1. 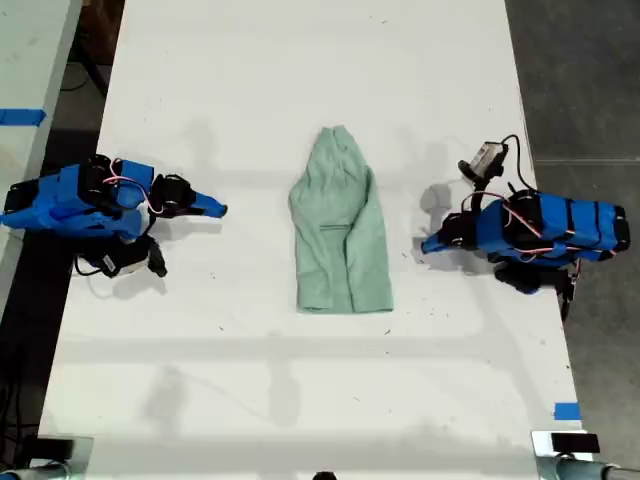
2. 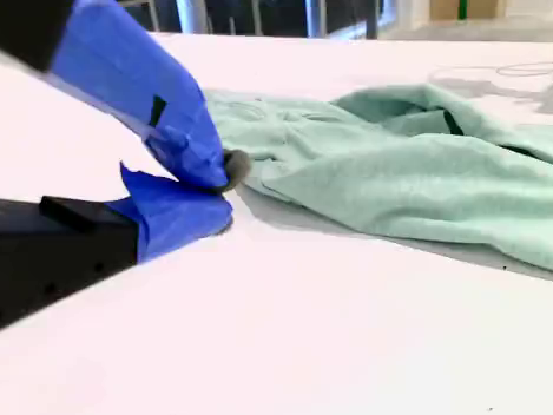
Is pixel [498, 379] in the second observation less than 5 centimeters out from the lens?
No
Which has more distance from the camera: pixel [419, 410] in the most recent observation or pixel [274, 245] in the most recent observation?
That's pixel [274, 245] in the most recent observation.
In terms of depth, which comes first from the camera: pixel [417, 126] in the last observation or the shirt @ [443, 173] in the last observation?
The nearer one is the shirt @ [443, 173] in the last observation.
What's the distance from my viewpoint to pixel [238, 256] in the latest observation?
Estimated at 11.1 centimeters.
